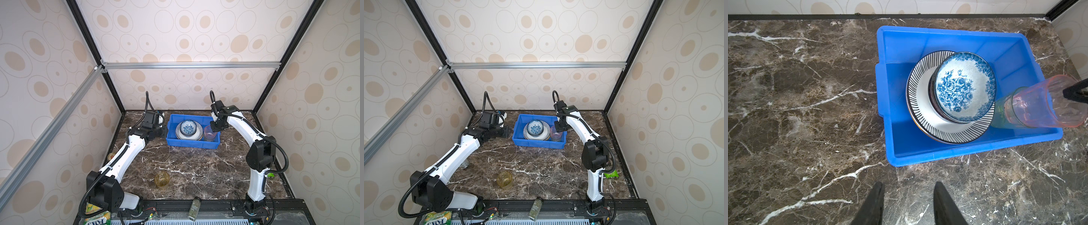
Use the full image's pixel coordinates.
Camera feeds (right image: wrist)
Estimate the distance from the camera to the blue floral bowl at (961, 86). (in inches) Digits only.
11.2
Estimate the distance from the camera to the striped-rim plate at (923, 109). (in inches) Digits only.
11.8
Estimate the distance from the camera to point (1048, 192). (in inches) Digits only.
13.6
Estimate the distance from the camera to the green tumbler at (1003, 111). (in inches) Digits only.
11.7
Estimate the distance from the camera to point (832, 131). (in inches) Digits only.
11.4
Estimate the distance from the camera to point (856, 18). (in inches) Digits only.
14.7
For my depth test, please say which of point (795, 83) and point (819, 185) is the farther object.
point (795, 83)
